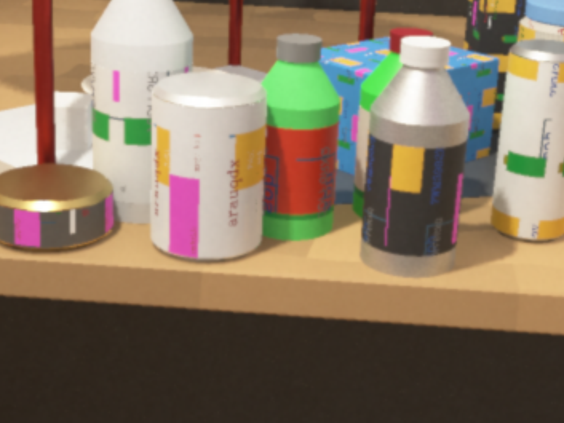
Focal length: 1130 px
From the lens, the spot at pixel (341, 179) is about 89.6 cm away.
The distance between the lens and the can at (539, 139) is 75.9 cm.
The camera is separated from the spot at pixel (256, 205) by 73.6 cm.
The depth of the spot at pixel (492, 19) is 99.4 cm.
